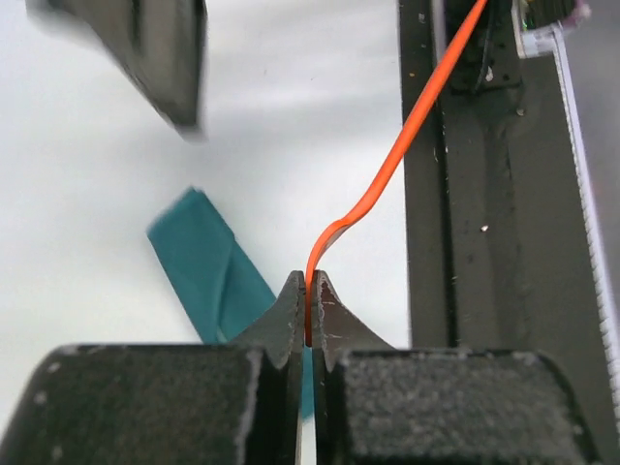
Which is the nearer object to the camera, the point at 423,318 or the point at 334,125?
the point at 423,318

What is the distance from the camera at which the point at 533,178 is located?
362mm

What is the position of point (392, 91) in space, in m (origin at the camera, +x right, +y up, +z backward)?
(0.090, 0.163, -0.425)

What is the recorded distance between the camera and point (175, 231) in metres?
0.397

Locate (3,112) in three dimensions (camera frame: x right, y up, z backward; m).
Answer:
(-0.445, 0.176, -0.538)

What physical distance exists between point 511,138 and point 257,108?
0.929ft

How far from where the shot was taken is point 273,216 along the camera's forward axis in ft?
1.344

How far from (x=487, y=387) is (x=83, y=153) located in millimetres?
566

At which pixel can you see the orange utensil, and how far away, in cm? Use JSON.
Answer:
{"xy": [407, 136], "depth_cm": 15.3}

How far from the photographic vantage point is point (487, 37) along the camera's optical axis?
15.64 inches

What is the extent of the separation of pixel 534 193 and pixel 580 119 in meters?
0.092

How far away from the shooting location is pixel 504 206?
36.1 centimetres

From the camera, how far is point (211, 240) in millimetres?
387

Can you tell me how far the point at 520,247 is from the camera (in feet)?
1.140

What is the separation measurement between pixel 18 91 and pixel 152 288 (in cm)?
39.0

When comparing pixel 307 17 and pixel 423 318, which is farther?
pixel 307 17

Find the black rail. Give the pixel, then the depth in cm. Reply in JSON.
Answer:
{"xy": [465, 291], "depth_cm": 34.8}

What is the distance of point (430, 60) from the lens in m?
0.434

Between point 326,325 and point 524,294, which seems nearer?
point 326,325
